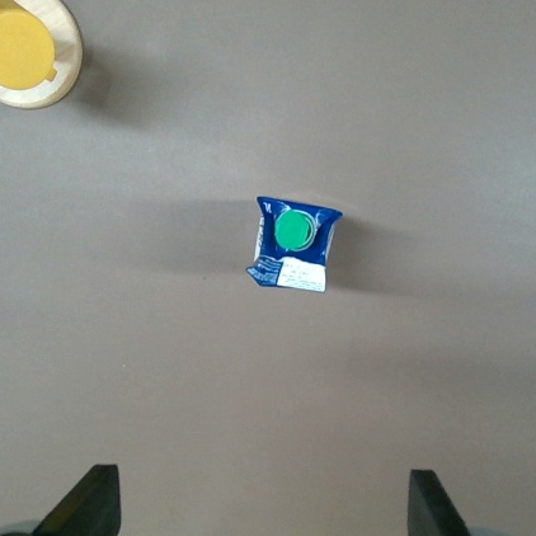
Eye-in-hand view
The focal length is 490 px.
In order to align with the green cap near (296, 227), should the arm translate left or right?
right

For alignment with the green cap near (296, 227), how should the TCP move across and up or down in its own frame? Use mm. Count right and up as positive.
10, 107

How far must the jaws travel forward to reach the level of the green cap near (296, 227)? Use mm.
232

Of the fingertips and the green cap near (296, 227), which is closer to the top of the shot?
the green cap near (296, 227)

